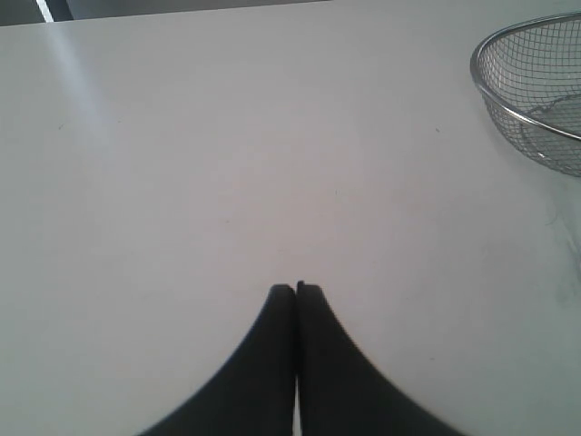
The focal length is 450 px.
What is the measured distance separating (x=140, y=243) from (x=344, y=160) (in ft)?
0.57

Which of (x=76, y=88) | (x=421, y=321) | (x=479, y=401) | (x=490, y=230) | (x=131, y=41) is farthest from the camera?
(x=131, y=41)

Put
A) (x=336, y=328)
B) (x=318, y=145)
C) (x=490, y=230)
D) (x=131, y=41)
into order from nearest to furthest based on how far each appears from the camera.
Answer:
(x=336, y=328)
(x=490, y=230)
(x=318, y=145)
(x=131, y=41)

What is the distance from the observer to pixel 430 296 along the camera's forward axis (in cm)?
26.6

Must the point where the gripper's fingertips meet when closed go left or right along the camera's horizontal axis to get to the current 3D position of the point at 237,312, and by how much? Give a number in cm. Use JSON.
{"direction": "left", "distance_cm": 3.2}

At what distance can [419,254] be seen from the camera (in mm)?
291

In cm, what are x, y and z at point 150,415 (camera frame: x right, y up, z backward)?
(-6.9, -10.8, -22.5)

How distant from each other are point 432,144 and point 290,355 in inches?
12.96

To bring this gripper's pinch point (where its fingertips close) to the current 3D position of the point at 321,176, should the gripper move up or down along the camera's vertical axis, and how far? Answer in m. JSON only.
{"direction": "up", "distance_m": 0.049}

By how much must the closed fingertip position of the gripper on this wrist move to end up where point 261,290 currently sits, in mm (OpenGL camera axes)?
(-18, -25, -158)

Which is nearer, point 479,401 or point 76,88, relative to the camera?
point 479,401

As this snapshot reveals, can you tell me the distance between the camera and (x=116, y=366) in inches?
9.66

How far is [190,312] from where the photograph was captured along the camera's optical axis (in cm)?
26.8

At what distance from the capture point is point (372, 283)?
27.5 centimetres

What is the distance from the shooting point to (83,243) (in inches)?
12.48

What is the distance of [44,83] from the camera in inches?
20.39

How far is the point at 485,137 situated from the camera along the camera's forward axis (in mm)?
384

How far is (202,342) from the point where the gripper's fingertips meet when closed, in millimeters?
151

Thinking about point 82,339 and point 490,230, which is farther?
point 490,230

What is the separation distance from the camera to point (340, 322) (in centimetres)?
25.6

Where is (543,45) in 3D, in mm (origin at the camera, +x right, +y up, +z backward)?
(252, 151, -447)

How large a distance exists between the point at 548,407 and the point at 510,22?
48.4cm

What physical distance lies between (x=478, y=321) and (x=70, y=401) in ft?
0.73

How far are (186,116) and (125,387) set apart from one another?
272 millimetres

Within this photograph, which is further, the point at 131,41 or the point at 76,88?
the point at 131,41

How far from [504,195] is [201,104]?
29.3 cm

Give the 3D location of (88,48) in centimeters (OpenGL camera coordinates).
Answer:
(-26.0, 19.4, -58.5)
